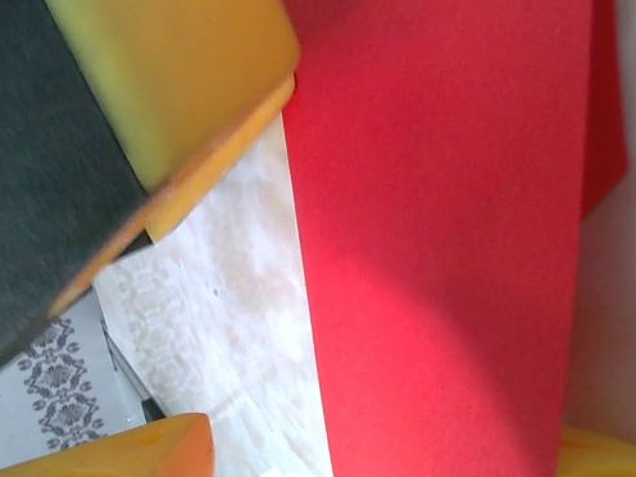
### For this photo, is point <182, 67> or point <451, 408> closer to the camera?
Point <182, 67>

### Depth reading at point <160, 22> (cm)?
Approx. 6.8 cm

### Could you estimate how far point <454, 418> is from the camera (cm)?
Approx. 10.8 cm

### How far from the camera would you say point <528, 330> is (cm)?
Approx. 8.5 cm

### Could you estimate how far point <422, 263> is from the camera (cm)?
Approx. 10.4 cm

